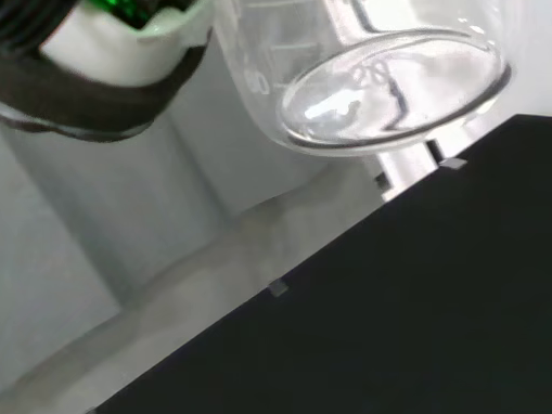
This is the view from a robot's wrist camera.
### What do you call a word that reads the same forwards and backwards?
A word that reads the same both ways is called a palindrome.

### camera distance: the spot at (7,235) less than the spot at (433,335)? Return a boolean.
False

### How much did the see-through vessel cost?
The photo can't show what it cost, so I can't tell.

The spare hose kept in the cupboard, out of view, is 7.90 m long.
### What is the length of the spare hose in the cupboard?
The spare hose is 7.90 m long.

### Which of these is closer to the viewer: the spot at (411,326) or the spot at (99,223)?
The spot at (411,326)

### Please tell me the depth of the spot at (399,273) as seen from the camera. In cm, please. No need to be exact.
68 centimetres

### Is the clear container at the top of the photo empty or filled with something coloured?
It looks empty, with no coloured contents visible.

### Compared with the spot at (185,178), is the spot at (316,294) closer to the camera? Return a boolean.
True

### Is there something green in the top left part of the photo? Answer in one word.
Yes

